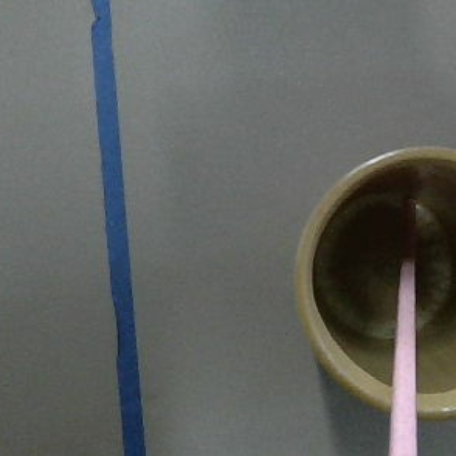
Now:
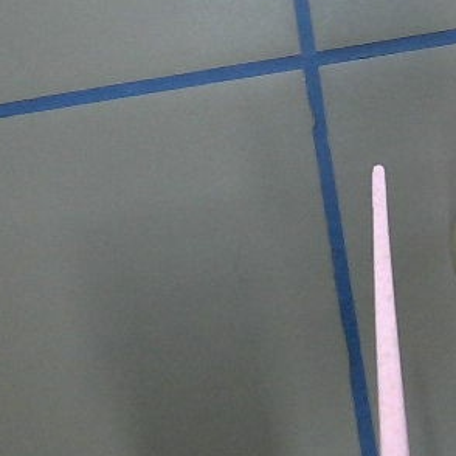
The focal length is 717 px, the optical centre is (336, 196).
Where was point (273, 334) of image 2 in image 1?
[20, 305]
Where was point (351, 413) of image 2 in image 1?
[119, 413]
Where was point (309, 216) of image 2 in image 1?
[79, 148]
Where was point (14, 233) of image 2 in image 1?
out of view
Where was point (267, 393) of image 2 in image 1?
[7, 383]
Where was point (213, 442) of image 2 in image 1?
out of view
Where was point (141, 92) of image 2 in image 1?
out of view
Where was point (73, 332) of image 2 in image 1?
out of view
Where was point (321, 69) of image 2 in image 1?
out of view
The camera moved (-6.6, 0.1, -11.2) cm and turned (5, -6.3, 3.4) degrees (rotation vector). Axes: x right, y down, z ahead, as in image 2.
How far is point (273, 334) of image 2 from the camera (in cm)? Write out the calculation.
Match in image 1: (20, 305)
Lens distortion: small
Without the rotation = (20, 305) rotated by (-5, 6.3, -3.4) degrees = (114, 380)
Shift in x = 114 − 273 = -159 px
Pixels from centre = 114 − 336 = -222 px
Depth = (focal length × move right − pixels from centre × move ahead) ÷ shift = (717 × (-6.6) − (-222) × (-11.2)) ÷ (-159) = (-4732.2 − 2486.4) ÷ (-159) = -7218.6 ÷ (-159) = 45.4 cm
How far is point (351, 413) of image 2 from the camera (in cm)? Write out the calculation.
Match in image 1: (119, 413)
Lens distortion: small
Without the rotation = (119, 413) rotated by (-5, 6.3, -3.4) degrees = (212, 487)
Shift in x = 212 − 351 = -139 px
Pixels from centre = 212 − 336 = -124 px
Depth = (focal length × move right − pixels from centre × move ahead) ÷ shift = (717 × (-6.6) − (-124) × (-11.2)) ÷ (-139) = (-4732.2 − 1388.8) ÷ (-139) = -6121 ÷ (-139) = 44.0 cm
